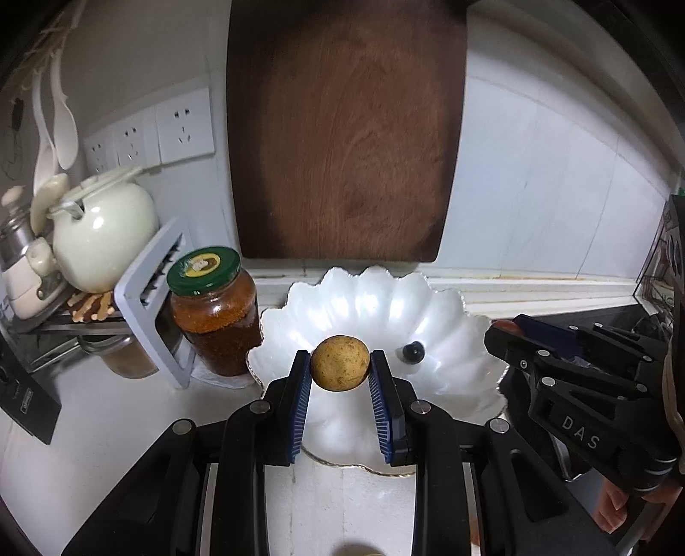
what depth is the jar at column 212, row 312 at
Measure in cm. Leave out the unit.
23.6

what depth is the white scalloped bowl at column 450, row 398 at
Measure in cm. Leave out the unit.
27.0

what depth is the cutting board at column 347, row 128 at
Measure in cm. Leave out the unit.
24.4

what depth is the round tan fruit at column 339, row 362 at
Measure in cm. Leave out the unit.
10.6

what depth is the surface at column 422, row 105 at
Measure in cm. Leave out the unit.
22.4

